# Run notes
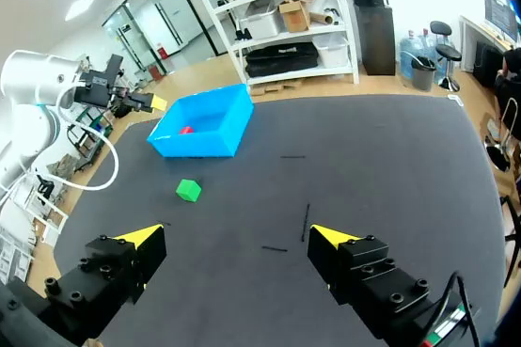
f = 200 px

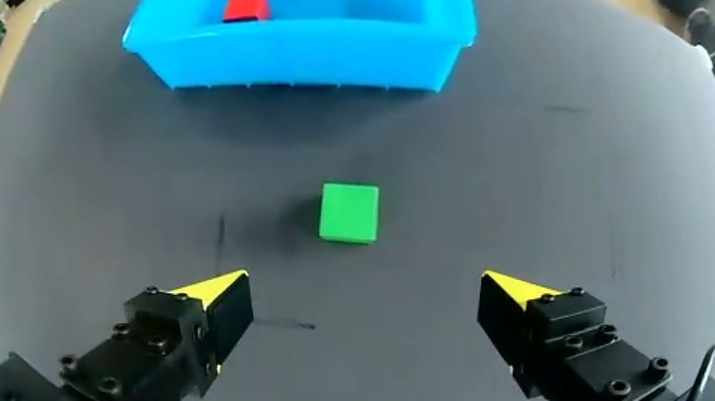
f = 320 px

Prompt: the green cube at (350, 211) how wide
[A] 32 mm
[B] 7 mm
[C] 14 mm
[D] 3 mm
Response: A

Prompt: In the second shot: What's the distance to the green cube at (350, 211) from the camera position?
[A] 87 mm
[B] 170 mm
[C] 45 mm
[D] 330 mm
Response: B

